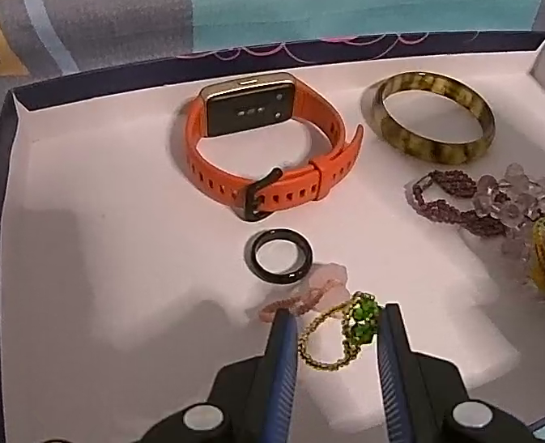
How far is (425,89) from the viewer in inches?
9.78

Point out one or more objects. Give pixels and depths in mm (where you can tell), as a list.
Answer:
- orange watch (270, 151): 213 mm
- brown bangle (432, 128)
- gold band (342, 333)
- black ring (278, 257)

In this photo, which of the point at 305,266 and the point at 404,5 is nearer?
the point at 305,266

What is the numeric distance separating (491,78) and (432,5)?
2.67 inches

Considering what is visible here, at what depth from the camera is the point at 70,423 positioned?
13.6 cm

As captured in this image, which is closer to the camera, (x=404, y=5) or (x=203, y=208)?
(x=203, y=208)

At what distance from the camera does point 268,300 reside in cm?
16.7

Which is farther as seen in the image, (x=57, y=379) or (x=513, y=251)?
(x=513, y=251)

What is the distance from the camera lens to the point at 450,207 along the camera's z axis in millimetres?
194

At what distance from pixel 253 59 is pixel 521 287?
0.499ft

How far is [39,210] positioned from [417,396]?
0.163 metres

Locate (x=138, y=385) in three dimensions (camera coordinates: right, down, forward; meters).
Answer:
(-0.043, 0.051, 0.146)

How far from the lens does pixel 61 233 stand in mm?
181

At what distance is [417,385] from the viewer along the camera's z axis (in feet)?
0.288

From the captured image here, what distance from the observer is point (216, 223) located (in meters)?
0.188

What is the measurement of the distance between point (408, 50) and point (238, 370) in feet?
0.646

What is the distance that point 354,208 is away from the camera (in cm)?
19.5

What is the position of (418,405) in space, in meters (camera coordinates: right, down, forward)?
(0.025, 0.033, 0.082)
